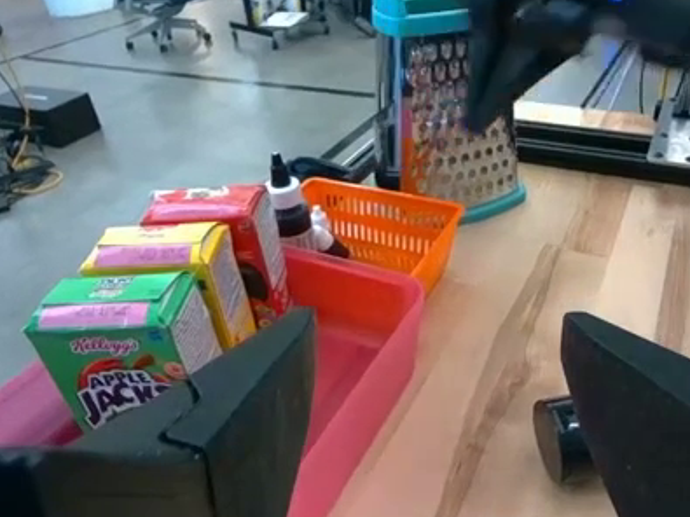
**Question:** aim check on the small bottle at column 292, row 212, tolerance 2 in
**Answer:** Nope.

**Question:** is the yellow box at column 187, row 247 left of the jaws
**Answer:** Yep.

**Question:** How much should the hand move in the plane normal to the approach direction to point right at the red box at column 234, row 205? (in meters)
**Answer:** Left by 0.107 m / down by 0.048 m.

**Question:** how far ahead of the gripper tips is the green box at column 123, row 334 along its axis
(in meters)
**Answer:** About 0.138 m.

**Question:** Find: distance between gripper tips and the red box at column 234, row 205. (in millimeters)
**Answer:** About 266 mm.

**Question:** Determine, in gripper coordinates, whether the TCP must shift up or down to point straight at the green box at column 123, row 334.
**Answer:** Down.

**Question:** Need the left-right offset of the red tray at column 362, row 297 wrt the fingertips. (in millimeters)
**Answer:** Left by 30 mm.

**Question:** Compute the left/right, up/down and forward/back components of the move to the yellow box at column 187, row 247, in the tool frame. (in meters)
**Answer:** Left by 0.121 m / down by 0.057 m / forward by 0.190 m.

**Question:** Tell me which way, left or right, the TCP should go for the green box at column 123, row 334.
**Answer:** Left.

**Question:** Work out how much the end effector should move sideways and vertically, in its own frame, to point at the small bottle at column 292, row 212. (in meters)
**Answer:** Left by 0.084 m / down by 0.075 m.

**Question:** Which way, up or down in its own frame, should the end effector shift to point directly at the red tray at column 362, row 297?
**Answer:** Down.

